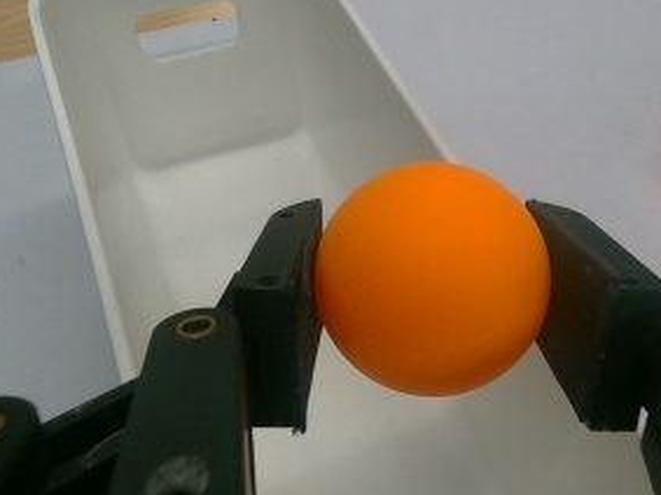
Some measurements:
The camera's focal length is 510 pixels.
The 3D distance between the spot at <657, 129> and the spot at <512, 1> comes to 13.1 cm.
Between the spot at <96, 52> and the spot at <627, 59>, the distance is 29.9 cm.
The distance between the lens and the spot at <96, 52> is 20.0 cm.
The depth at the spot at <73, 337> is 21.3 cm.
The spot at <627, 59> has a depth from the camera of 30.2 cm.
Looking at the spot at <657, 129> and the spot at <87, 377>, the camera sits closer to the spot at <87, 377>.
Checking the spot at <608, 164> against the spot at <512, 1>, the farther from the camera turns out to be the spot at <512, 1>.
